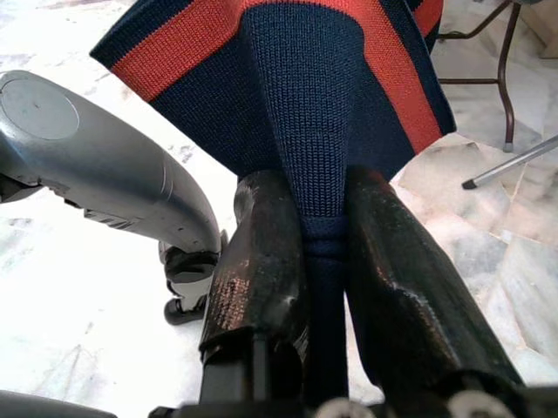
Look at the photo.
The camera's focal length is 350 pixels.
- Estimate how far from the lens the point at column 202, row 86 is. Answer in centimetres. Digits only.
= 10.1
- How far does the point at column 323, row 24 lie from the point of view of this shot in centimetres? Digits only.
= 8.4
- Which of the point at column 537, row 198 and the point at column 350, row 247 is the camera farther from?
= point at column 537, row 198
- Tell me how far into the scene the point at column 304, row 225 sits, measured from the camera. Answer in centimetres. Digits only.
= 7.2
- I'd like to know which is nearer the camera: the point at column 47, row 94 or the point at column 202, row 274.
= point at column 47, row 94
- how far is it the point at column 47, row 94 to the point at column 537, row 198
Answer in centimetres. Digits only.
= 114.9
